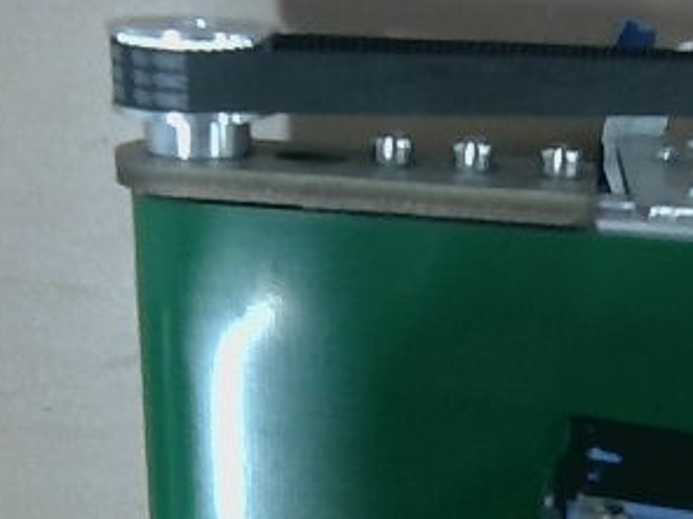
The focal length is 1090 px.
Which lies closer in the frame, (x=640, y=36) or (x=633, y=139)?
(x=633, y=139)

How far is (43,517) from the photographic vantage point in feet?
0.972

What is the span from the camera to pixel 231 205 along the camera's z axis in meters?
0.184

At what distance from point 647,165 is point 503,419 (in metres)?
0.054

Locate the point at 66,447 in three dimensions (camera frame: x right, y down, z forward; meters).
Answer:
(-0.070, 0.048, 0.288)

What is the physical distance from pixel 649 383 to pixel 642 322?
0.011 meters

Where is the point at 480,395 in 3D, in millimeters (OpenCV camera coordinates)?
(23, 23, 185)

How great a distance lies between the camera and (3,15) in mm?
256

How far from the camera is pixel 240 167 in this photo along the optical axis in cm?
18.3

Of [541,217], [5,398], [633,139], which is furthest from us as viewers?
[5,398]

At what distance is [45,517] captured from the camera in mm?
296

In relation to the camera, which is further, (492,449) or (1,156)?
(1,156)

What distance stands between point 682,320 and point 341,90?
6.8 centimetres

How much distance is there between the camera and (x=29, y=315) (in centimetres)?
27.8

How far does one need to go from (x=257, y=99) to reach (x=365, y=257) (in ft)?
0.101

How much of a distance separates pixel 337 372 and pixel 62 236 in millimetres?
107

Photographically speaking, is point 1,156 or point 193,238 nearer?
point 193,238

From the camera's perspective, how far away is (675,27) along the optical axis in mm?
230

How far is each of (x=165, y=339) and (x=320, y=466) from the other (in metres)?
0.035

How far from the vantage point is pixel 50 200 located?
268mm

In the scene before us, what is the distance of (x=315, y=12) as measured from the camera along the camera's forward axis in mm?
243

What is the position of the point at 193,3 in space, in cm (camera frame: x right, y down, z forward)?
(-3.3, -5.6, 24.7)

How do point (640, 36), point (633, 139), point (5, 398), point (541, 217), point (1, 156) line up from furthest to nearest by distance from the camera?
1. point (5, 398)
2. point (1, 156)
3. point (640, 36)
4. point (633, 139)
5. point (541, 217)
